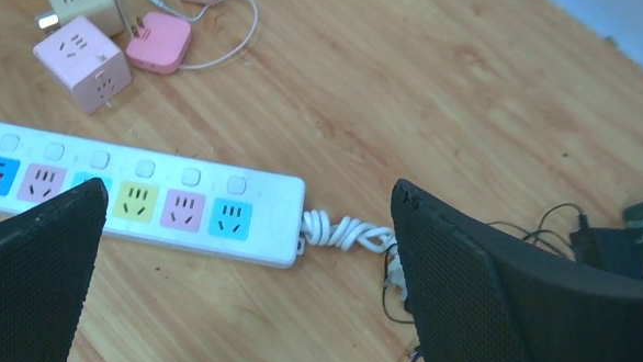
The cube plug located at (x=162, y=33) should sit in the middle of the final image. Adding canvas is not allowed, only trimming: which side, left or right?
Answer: right
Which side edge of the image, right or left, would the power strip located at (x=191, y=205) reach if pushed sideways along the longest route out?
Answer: right
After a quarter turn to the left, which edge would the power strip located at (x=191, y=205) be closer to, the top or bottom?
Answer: bottom
